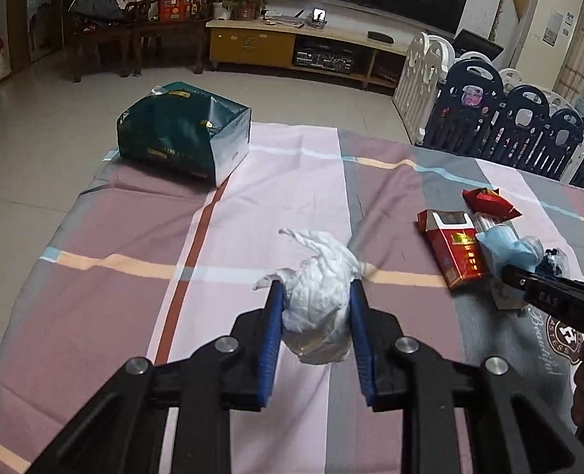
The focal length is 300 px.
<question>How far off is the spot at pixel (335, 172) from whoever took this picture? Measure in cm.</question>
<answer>37.7 cm.</answer>
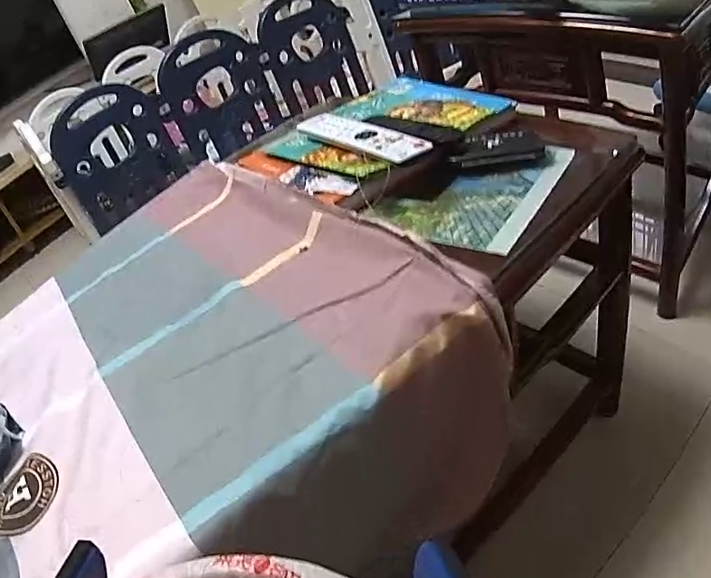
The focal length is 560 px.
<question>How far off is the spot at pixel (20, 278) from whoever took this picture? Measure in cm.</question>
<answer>207.6 cm.</answer>
